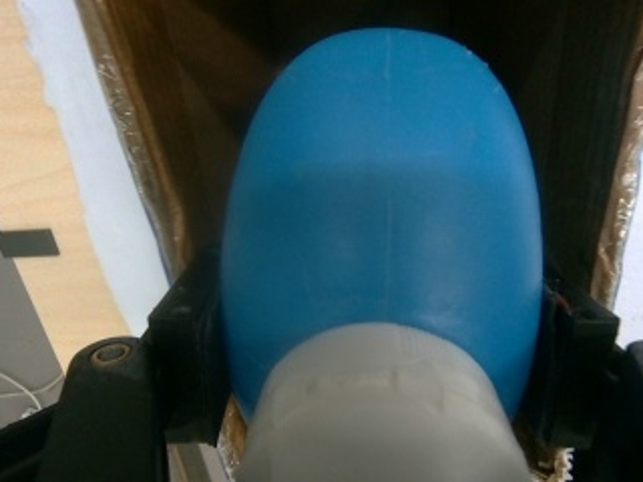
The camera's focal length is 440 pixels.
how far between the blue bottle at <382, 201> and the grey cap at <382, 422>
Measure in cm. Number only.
3.3
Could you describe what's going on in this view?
A smooth blue container with a pale grey or whitish cap is held between two black gripper fingers. Behind it is a dark, brown-walled opening that looks like the inside of a box, with a light wooden surface visible off to the left.
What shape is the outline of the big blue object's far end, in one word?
Rounded
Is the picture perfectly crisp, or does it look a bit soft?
A bit soft
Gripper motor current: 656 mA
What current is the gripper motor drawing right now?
The gripper motor is drawing 656 mA.
